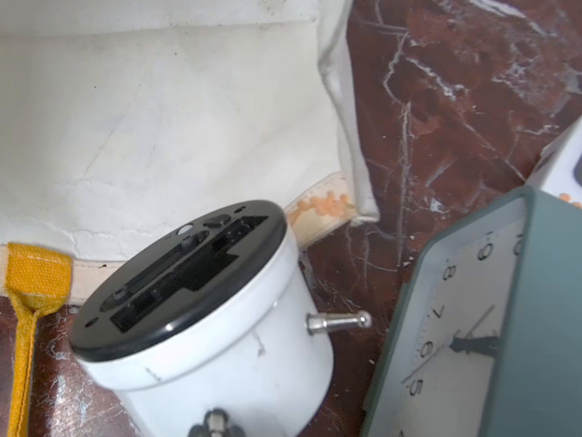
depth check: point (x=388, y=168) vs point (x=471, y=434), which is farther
point (x=388, y=168)
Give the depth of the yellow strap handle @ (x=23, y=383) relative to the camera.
196 millimetres
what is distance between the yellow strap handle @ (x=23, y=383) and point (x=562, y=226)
294 millimetres
